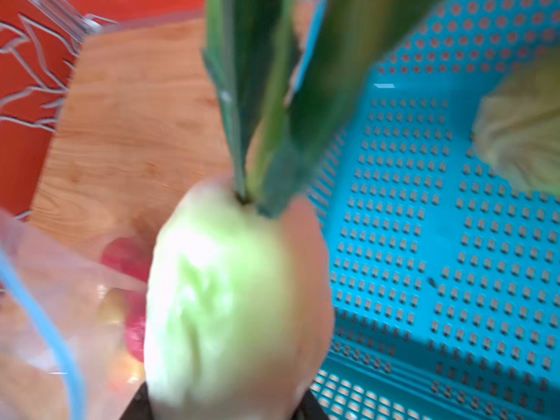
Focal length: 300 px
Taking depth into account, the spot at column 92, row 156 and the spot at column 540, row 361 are 61.3cm apart.
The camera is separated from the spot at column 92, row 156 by 49.9cm.
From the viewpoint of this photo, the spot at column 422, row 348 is 29.4cm away.
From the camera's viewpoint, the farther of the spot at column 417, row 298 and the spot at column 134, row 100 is the spot at column 134, row 100.
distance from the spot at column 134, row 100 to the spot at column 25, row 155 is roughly 29.1cm
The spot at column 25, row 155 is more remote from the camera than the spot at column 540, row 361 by 27.7cm.
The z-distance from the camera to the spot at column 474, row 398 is 27.7cm.
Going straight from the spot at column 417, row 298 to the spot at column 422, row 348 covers 4.1cm.
